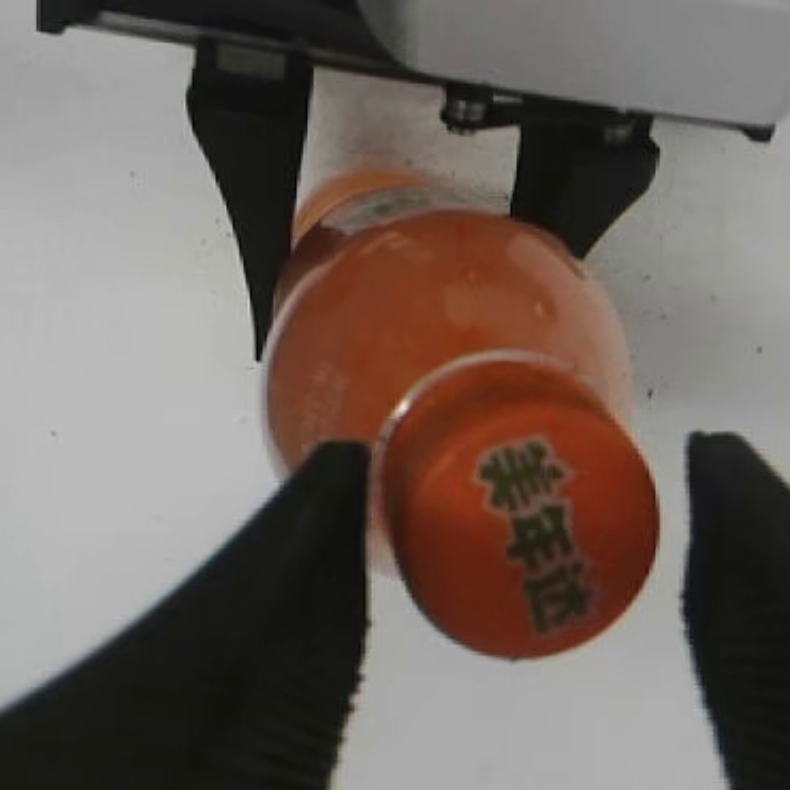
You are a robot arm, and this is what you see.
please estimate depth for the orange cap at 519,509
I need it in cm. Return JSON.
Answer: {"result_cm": 11.2}
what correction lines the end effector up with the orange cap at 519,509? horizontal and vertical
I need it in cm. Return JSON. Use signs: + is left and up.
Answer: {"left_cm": 0.2, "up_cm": 0.7}
